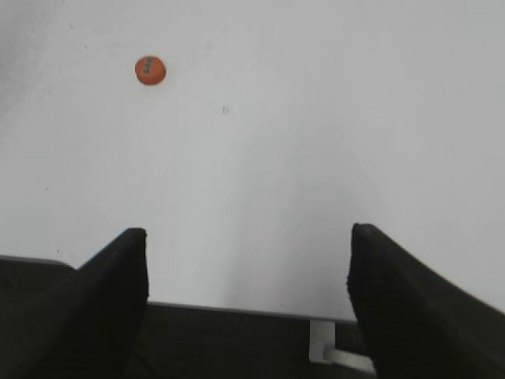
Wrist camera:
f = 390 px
axial distance tip to the orange cap at x=150, y=69 - 11 inches
TCP vertical move in camera frame for the orange cap at x=150, y=69 - up
left or right the orange cap at x=150, y=69 - left
